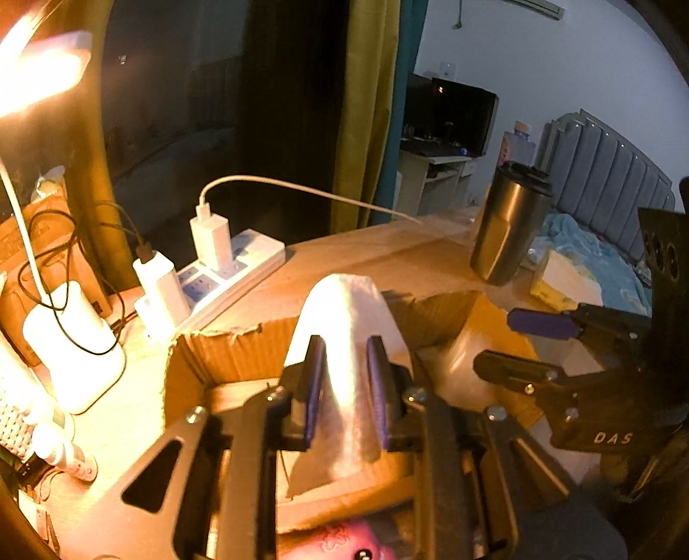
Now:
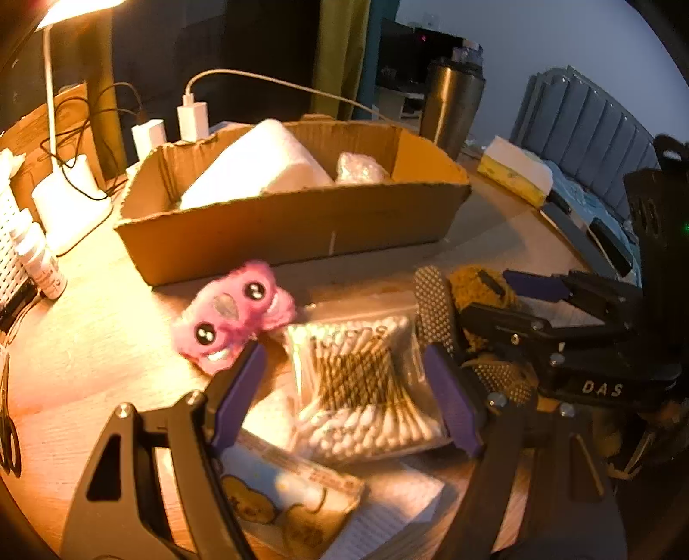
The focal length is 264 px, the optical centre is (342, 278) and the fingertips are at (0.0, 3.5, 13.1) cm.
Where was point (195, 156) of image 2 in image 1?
[232, 347]
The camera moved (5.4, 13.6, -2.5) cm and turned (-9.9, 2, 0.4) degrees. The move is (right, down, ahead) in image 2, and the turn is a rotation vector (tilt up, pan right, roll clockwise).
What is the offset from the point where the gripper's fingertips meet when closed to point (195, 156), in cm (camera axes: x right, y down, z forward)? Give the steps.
In image 1: (232, 347)
Lens distortion: too large to triangulate
Estimated depth ≈ 20.2 cm
Right of the camera ≈ -13.9 cm
Down from the camera ≈ -11.5 cm
Offset = (right, down, depth) − fingertips = (-13.9, -11.5, 20.2) − (0.0, 3.5, 13.1) = (-13.9, -15.0, 7.1) cm
Between the fingers? no
